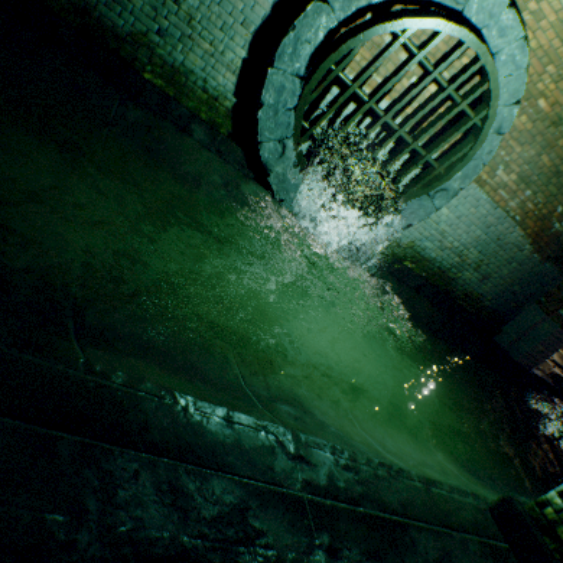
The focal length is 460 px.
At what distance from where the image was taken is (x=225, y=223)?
17.9 ft

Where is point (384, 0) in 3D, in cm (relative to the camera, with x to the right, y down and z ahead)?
(110, -302, 521)

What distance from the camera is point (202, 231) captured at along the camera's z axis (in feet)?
16.8

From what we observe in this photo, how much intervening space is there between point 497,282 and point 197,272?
6.56m

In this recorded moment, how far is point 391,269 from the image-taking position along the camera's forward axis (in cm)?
794

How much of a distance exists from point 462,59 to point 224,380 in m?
5.25

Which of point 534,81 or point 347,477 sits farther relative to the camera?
point 534,81

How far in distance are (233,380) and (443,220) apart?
222 inches

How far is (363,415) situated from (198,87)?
4.20 meters

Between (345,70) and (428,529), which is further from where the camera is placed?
(345,70)

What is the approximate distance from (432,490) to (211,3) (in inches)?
206

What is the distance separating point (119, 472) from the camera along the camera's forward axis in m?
1.75

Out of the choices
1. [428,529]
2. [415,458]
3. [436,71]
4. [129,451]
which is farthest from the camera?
[436,71]

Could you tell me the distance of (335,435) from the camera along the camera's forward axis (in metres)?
3.30

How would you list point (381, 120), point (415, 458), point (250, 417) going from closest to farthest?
point (250, 417)
point (415, 458)
point (381, 120)

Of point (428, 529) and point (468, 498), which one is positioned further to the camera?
point (468, 498)

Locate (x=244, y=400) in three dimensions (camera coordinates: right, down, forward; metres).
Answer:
(-0.24, 0.77, 2.91)

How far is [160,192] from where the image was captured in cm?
486

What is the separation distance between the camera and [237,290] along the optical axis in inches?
185

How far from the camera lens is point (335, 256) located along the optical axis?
7.02 metres

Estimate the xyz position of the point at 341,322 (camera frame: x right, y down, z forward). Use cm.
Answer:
(77, 56, 608)

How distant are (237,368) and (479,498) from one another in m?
2.32

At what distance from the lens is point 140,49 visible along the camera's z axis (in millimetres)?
5249
